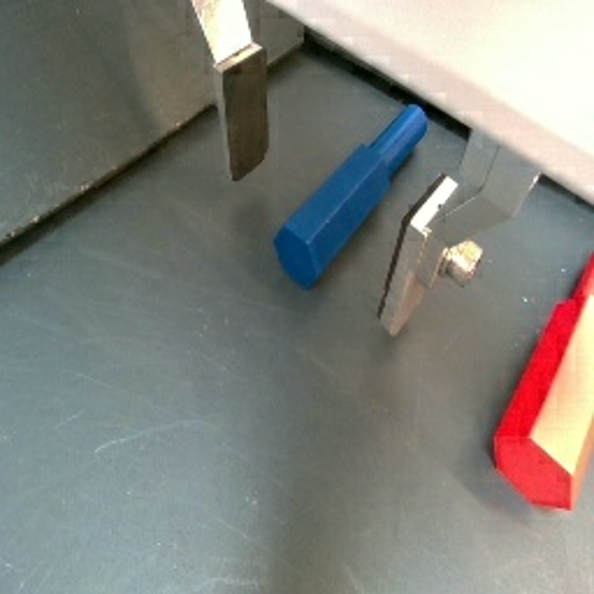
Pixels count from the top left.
* **depth to the spot at 112,121:** 171 mm
* **depth of the spot at 476,61:** 64 mm
* **the spot at 388,560 distance from viewpoint:** 103 mm
* **the spot at 353,486 range from camera:** 112 mm
